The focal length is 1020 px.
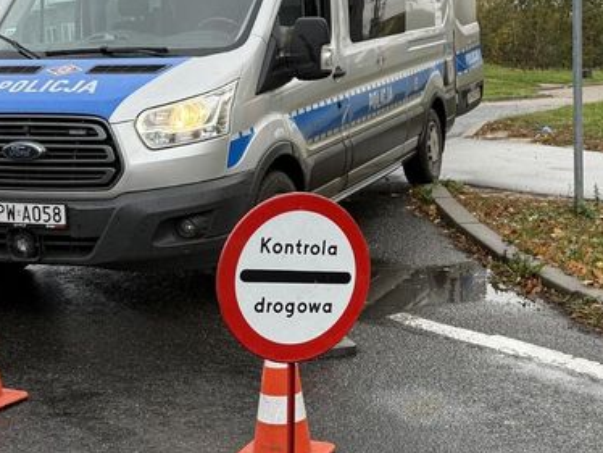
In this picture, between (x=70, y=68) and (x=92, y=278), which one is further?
(x=92, y=278)

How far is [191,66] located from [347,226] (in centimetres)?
293

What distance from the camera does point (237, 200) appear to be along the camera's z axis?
586 cm

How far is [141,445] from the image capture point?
14.3 feet

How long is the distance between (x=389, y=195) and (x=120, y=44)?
170 inches

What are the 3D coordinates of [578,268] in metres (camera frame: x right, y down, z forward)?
(1.85, 0.28, 6.84)

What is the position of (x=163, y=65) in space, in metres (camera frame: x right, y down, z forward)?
(-0.81, -0.94, 5.97)

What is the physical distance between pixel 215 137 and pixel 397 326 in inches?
60.0

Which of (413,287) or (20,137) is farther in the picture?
(413,287)

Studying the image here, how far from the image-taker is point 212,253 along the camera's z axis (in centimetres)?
584

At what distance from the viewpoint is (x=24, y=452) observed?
14.2ft

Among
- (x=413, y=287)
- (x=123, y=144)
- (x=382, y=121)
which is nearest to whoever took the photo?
(x=123, y=144)

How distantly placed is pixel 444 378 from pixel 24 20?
150 inches

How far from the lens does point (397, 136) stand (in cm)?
895

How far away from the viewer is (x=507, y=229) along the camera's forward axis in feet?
26.8

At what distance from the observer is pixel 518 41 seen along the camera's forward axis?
189 feet

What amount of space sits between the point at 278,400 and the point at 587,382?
170 centimetres

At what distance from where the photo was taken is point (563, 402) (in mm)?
4775

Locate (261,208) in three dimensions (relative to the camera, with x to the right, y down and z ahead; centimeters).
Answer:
(-12, -6, 323)

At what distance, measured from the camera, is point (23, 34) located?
22.4 ft

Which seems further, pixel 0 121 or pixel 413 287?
pixel 413 287

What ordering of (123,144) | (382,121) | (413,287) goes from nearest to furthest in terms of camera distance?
1. (123,144)
2. (413,287)
3. (382,121)

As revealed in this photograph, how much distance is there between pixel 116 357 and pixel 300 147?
75.9 inches
